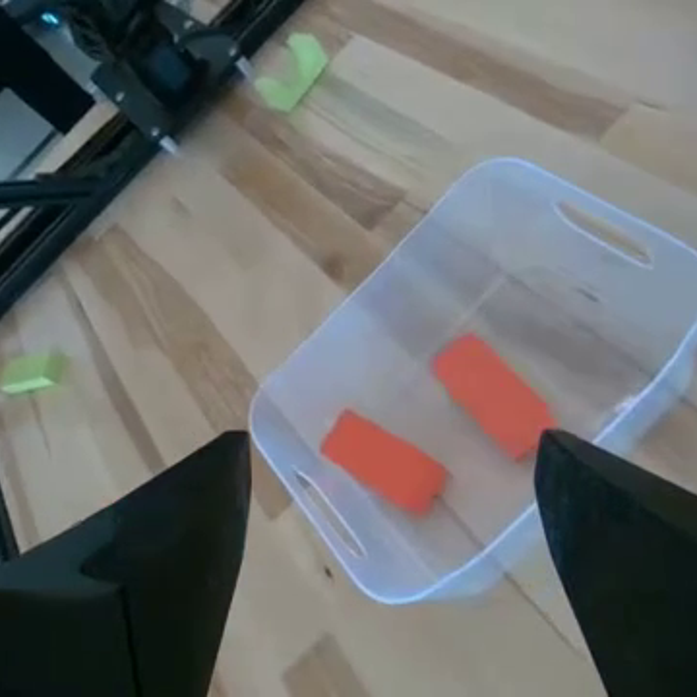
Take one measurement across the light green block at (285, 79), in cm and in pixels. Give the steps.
True size: about 7.4 cm
Edge pixels: (267, 105), (316, 40)
Apparent size = sqrt((316 - 267)^2 + (105 - 40)^2) = 81 px
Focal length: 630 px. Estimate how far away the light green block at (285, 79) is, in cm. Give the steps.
Depth = focal length * true size / apparent size = 630 * 7.4 / 81 = 57.6 cm
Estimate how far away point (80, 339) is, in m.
0.57
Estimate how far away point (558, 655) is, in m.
0.29
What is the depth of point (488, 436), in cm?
34.7
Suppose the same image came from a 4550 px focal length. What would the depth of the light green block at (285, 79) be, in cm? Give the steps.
Depth = focal length * true size / apparent size = 4550 * 7.4 / 81 = 415.7 cm
